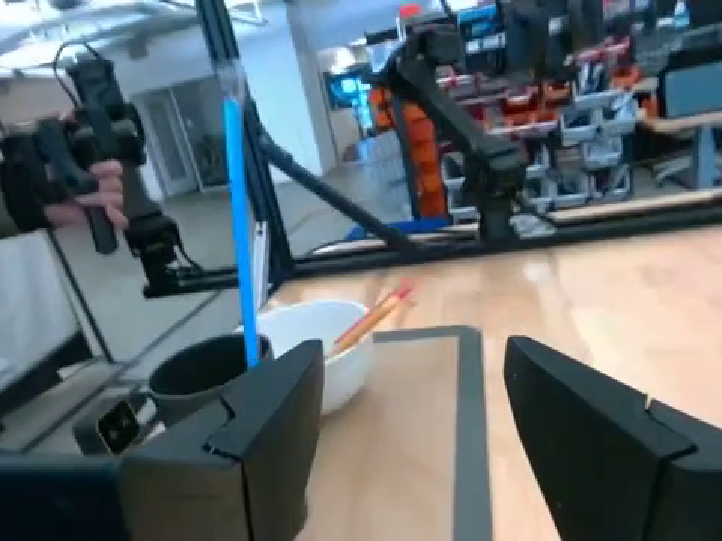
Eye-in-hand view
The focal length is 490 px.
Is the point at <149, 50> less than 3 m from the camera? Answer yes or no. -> No
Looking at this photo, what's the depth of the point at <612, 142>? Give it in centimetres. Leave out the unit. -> 204.8
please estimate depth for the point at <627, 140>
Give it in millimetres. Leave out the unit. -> 2054
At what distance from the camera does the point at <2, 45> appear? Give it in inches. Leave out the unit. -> 163.2
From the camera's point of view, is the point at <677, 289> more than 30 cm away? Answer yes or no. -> Yes
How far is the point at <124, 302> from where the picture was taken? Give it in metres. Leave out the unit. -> 3.516
